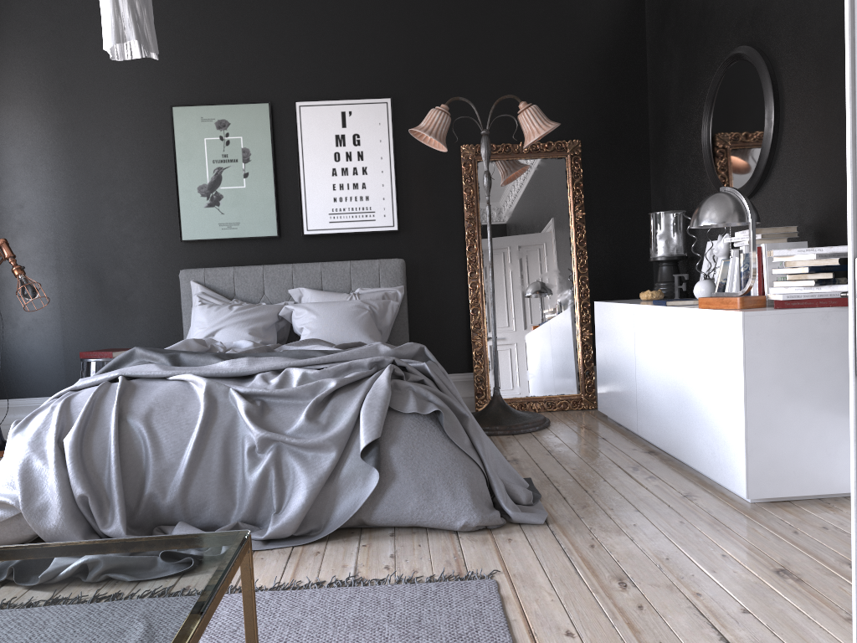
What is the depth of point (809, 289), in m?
3.429
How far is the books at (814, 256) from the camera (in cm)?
343.2
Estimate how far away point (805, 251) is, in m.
3.420
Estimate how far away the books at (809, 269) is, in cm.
343.6
